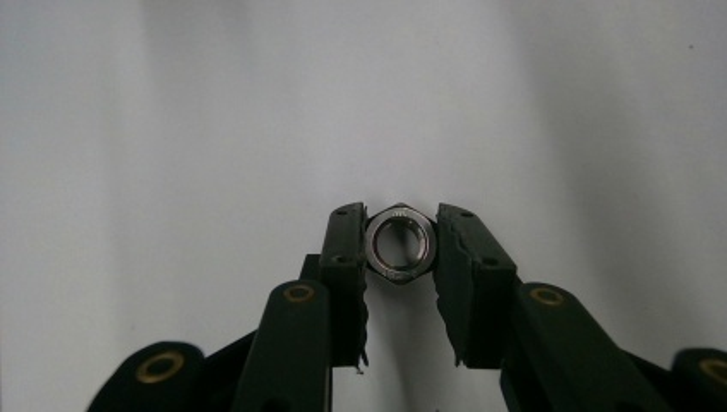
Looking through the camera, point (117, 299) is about 0.12 meters away.
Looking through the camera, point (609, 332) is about 0.10 meters away.
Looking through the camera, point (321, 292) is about 0.07 meters away.
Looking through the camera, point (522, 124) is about 0.12 meters away.
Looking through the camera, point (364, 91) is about 0.12 meters away.
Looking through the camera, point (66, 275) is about 0.12 meters away.
